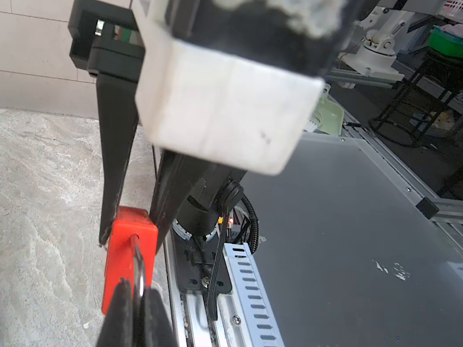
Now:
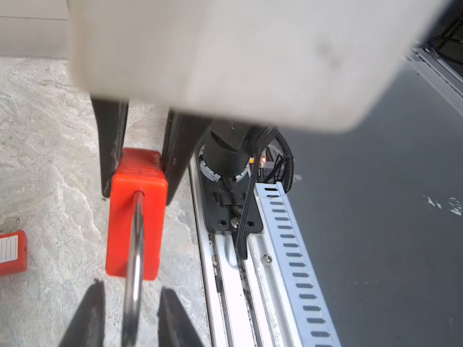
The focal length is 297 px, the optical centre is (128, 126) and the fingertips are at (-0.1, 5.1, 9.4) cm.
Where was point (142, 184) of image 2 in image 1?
[137, 229]
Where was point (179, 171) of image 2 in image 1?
[165, 218]
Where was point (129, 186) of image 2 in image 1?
[126, 231]
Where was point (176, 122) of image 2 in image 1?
[169, 176]
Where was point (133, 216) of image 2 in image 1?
[132, 252]
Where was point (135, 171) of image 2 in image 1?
[130, 219]
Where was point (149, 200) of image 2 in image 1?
[143, 242]
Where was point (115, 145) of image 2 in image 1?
[117, 196]
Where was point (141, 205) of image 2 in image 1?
[137, 245]
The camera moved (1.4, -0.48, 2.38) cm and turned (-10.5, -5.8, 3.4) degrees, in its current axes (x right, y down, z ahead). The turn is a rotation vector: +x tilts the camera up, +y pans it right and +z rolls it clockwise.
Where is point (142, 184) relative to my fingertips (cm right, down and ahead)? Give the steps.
Same point in image 1: (137, 229)
Lens distortion: small
Without the rotation = (137, 229) rotated by (10.5, 5.8, -3.4) degrees = (171, 170)
Parallax in x = 171 - 142 = 29 px
Pixels from centre = 171 - 128 = 43 px
Depth = (focal length * move right - pixels from centre * move ahead) / parallax = (297 * 1.4 - 43 * 2.38) / 29 = (415.8 - 102.34) / 29 = 313.46 / 29 = 10.8 cm
Right of the camera = (x - centre x) * depth / focal length = (142 - 128) * 10.8 / 297 = 0.5 cm
Down from the camera = (y - centre y) * depth / focal length = (184 - 126) * 10.8 / 297 = 2.1 cm
From the fingertips = (right, down, depth) - fingertips = (0.5, 2.1, 10.8) - (-0.1, 5.1, 9.4) = (0.6, -3.0, 1.4) cm
Is that point where the fingertips would close? no
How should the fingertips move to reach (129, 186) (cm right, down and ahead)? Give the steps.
Same point in image 1: (126, 231)
Lens distortion: small
Without the rotation = (126, 231) rotated by (10.5, 5.8, -3.4) degrees = (160, 172)
Parallax in x = 160 - 129 = 31 px
Pixels from centre = 160 - 128 = 32 px
Depth = (focal length * move right - pixels from centre * move ahead) / parallax = (297 * 1.4 - 32 * 2.38) / 31 = (415.8 - 76.16) / 31 = 339.64 / 31 = 11.0 cm
Right of the camera = (x - centre x) * depth / focal length = (129 - 128) * 11.0 / 297 = 0.0 cm
Down from the camera = (y - centre y) * depth / focal length = (186 - 126) * 11.0 / 297 = 2.2 cm
From the fingertips = (right, down, depth) - fingertips = (0.0, 2.2, 11.0) - (-0.1, 5.1, 9.4) = (0.1, -2.9, 1.6) cm
Is that point where the fingertips would close? no
